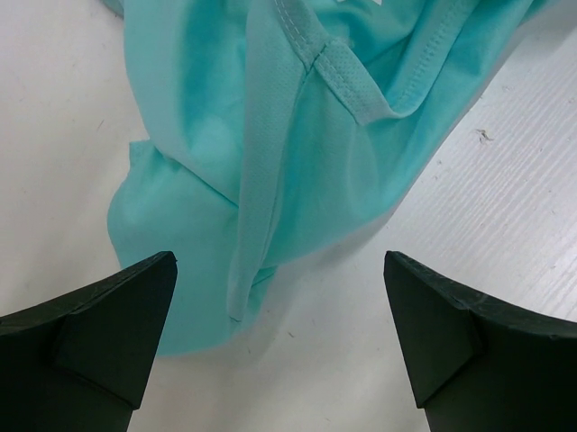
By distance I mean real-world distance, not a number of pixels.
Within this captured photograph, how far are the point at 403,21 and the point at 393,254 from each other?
0.460 feet

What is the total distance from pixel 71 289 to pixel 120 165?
0.11 metres

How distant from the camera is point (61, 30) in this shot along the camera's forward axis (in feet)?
1.02

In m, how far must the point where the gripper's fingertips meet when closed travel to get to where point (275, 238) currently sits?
0.04

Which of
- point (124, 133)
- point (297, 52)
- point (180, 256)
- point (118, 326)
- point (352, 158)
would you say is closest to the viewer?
point (118, 326)

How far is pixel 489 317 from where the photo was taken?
0.252 feet

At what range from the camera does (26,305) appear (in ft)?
0.97

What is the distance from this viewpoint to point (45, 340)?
0.240 feet

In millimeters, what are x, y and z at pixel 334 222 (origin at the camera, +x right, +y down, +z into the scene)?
(22, 1, 183)

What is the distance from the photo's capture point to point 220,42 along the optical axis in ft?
0.75

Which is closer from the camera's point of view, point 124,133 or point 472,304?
point 472,304

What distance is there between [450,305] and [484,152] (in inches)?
5.68

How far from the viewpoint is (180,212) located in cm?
23.3

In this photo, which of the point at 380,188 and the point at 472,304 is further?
the point at 380,188

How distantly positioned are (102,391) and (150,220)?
0.16 m

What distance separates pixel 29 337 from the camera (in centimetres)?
6.9

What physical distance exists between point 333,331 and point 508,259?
10.7 cm

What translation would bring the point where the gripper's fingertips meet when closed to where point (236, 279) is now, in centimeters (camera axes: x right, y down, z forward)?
(-2.0, 1.2, 2.0)

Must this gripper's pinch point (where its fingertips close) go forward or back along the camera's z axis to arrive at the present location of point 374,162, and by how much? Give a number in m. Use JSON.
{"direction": "forward", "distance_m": 0.040}

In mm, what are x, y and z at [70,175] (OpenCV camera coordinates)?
(-184, -38, 292)

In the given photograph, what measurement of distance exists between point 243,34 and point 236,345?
0.21 meters

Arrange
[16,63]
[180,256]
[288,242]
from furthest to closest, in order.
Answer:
[16,63] > [180,256] > [288,242]

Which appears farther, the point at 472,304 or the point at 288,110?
the point at 288,110

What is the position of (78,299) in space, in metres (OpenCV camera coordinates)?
(-0.057, 0.021, 0.093)

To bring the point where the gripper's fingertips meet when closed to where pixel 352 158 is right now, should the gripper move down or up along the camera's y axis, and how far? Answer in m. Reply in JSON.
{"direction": "up", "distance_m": 0.044}

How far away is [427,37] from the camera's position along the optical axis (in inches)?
7.78

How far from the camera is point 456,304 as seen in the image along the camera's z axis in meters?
0.09
